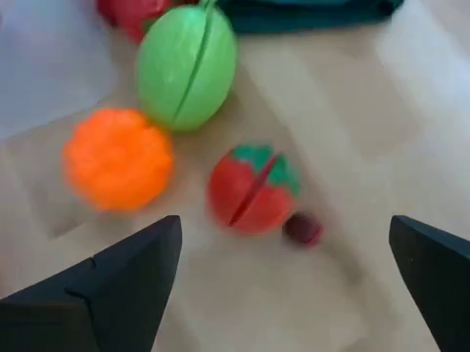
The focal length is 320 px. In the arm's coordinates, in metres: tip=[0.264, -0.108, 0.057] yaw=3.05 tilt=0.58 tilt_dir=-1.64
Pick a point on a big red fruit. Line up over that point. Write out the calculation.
Big red fruit: pixel (254, 184)
Where the gripper would land: (288, 235)
Error right in the picture ≈ -0.016 m
Error up in the picture ≈ 0.022 m
Picture right, in the arm's axes = (cos(yaw), sin(yaw)) = (cos(3.05), sin(3.05)) = (-0.996, 0.091)
Picture up, in the arm's axes = (-sin(yaw), cos(yaw)) = (-0.091, -0.996)
Move = error right * picture right + error up * picture up = -0.016 * (-0.996, 0.091) + 0.022 * (-0.091, -0.996) = (0.014, -0.023) m
Goal = tip + move = (0.264, -0.108) + (0.014, -0.023) = (0.278, -0.131) m
Distance to move = sqrt(0.014^2 + (-0.023)^2) = 0.027 m
Already lined up (within 0.02 m)? 0.027 >= 0.02, so no
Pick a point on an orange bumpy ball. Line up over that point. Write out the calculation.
Orange bumpy ball: pixel (119, 150)
Where the gripper would land: (288, 235)
Error right in the picture ≈ -0.079 m
Error up in the picture ≈ 0.039 m
Picture right, in the arm's axes = (cos(yaw), sin(yaw)) = (cos(3.05), sin(3.05)) = (-0.996, 0.091)
Picture up, in the arm's axes = (-sin(yaw), cos(yaw)) = (-0.091, -0.996)
Move = error right * picture right + error up * picture up = -0.079 * (-0.996, 0.091) + 0.039 * (-0.091, -0.996) = (0.075, -0.046) m
Goal = tip + move = (0.264, -0.108) + (0.075, -0.046) = (0.339, -0.154) m
Distance to move = sqrt(0.075^2 + (-0.046)^2) = 0.088 m
Already lined up (within 0.02 m)? 0.088 >= 0.02, so no
